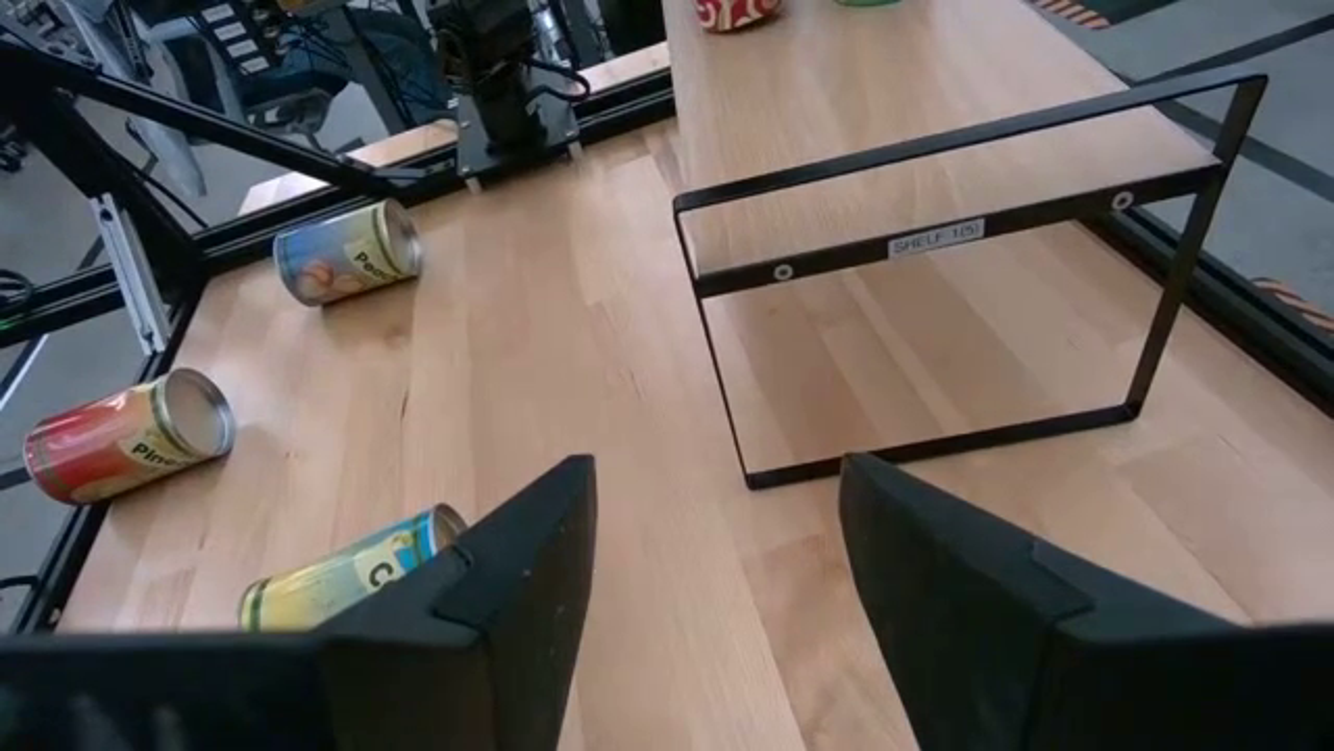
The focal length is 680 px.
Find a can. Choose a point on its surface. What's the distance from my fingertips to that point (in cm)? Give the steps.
Where the fingertips would meet: pixel (730, 488), depth ≈ 10.9 cm
Can: pixel (140, 434), depth ≈ 45.0 cm
Ahead = object depth - fingertip depth = 45.0 - 10.9 = 34.1 cm
Right of the fingertips ≈ -36.0 cm
Down from the fingertips ≈ 2.4 cm
Distance = √(ahead² + right² + down²) = √(34.1² + (-36.0)² + 2.4²) = 49.6 cm
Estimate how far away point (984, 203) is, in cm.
26.1
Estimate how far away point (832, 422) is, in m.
0.388
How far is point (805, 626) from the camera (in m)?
0.314
